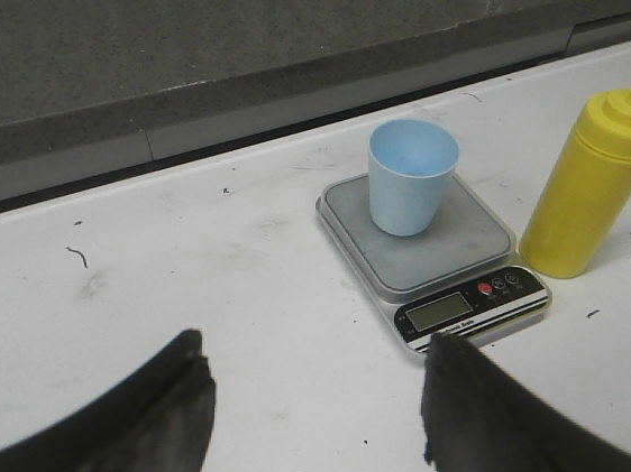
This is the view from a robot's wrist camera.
> I'm about to grab the cup. How wide is it?
[1] 4.0 cm [2] 6.5 cm
[2] 6.5 cm
> Length of the cup (longest side)?
[1] 2.1 cm [2] 3.6 cm [3] 6.0 cm [4] 9.9 cm
[4] 9.9 cm
> the depth at the scale?
[1] 47.7 cm [2] 85.4 cm
[1] 47.7 cm
> So how far away from us is the bottle in this picture?
[1] 40.1 cm [2] 72.9 cm
[1] 40.1 cm
